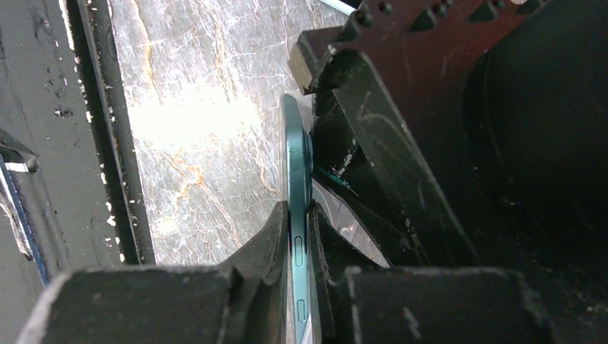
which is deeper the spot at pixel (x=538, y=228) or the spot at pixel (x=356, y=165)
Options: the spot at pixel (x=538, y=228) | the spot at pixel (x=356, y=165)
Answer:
the spot at pixel (x=356, y=165)
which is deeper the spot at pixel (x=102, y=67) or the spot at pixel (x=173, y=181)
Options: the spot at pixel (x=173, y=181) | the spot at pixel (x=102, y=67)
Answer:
the spot at pixel (x=173, y=181)
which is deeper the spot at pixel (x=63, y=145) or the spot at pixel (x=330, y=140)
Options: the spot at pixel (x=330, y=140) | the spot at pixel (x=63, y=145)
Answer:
the spot at pixel (x=63, y=145)
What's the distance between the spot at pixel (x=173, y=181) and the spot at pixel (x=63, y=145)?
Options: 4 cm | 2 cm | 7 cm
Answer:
7 cm
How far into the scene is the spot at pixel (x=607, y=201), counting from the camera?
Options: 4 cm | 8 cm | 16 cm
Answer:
4 cm
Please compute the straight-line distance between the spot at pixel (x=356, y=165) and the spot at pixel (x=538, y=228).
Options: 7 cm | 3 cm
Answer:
7 cm
